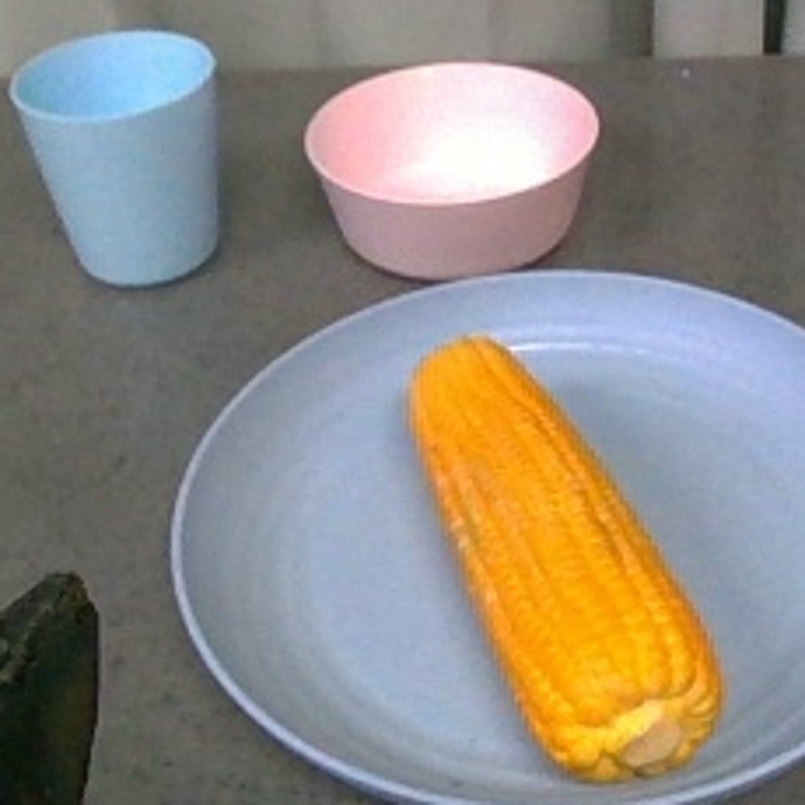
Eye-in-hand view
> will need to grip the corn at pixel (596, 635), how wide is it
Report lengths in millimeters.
49
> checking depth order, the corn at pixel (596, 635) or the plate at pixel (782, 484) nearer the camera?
corn
